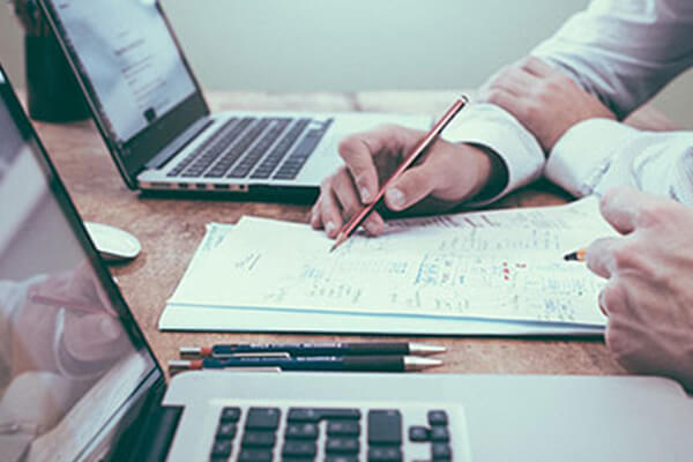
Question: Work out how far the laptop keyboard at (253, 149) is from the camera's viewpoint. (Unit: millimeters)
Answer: 761

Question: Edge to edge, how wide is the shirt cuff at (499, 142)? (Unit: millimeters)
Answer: 74

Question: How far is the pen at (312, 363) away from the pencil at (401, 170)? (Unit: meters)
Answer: 0.195

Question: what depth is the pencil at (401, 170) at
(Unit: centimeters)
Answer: 63.6

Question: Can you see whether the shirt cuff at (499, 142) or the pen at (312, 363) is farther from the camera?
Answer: shirt cuff

